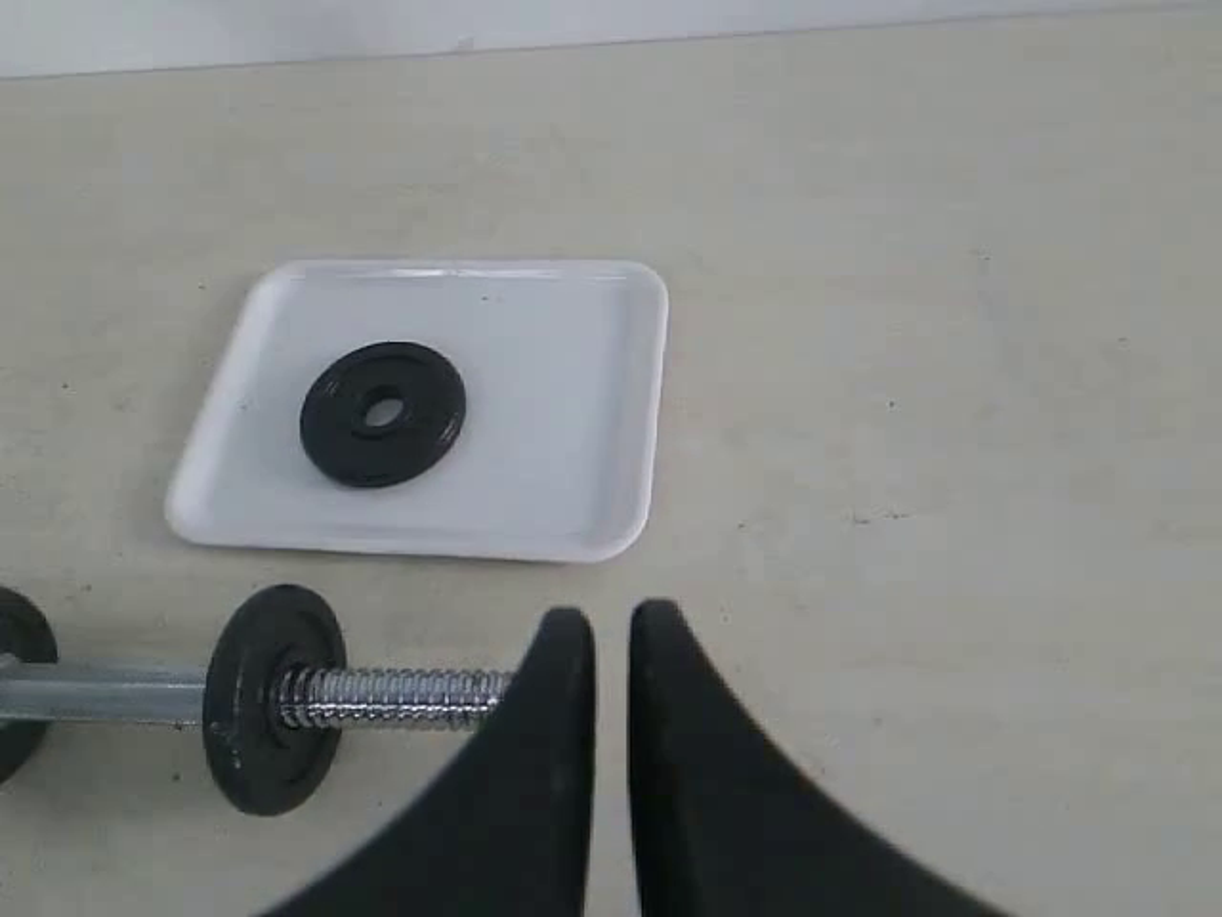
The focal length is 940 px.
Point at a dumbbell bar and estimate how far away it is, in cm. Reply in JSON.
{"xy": [273, 698], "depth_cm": 38.3}
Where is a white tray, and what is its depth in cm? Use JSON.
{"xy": [554, 342], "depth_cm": 54.0}
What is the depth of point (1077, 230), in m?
0.532
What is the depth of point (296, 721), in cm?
39.0
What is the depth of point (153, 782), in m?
0.435
